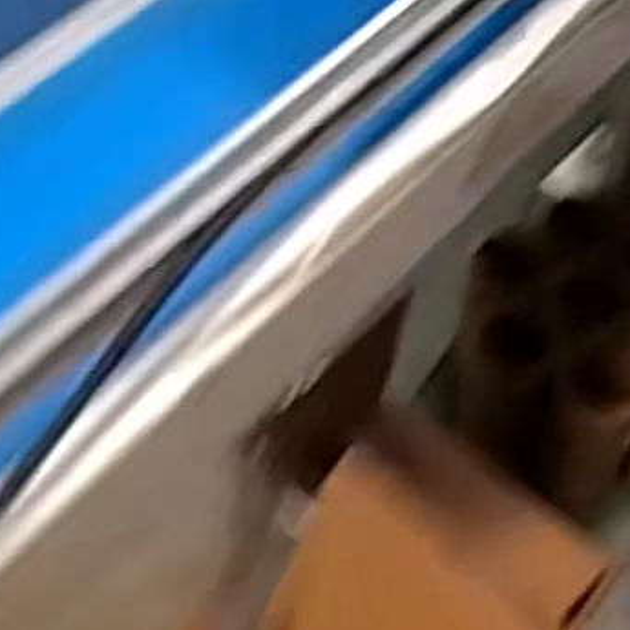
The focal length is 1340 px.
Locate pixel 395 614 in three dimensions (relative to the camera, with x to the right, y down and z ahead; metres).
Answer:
(0.030, 0.109, 0.498)

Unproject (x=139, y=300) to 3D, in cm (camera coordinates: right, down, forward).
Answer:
(-7.0, -0.7, 55.1)

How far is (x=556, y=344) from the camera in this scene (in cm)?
136.6

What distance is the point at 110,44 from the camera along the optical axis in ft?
2.40

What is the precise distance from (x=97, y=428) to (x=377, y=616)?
142mm

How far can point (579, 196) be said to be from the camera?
1506 millimetres

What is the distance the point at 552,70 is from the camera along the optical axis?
69.0 centimetres

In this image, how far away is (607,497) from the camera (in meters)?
1.38

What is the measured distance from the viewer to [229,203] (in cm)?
55.8

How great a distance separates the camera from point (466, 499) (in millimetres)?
1161

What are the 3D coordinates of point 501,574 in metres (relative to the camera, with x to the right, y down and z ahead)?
(0.161, 0.221, 1.156)

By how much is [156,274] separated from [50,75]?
0.22 meters

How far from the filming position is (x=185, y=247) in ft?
1.82

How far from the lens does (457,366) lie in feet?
4.85
